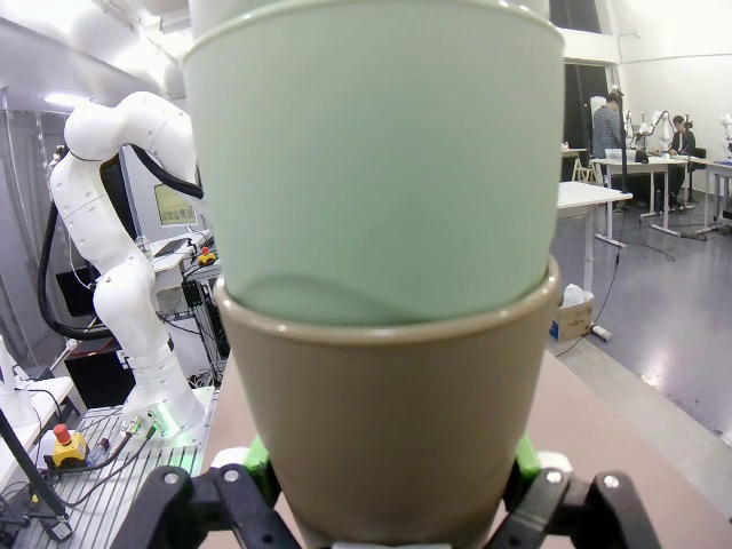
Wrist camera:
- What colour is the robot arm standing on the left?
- The robot arm on the left is white.
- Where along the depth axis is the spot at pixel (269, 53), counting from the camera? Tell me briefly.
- I'd estimate 0.053 m.
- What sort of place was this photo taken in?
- It looks like a robotics lab or workshop with work tables and robot arms.
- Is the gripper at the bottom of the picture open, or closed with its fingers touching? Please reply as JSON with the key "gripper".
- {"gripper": "open"}
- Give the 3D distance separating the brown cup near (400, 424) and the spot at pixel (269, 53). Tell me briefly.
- 0.066 m or so.
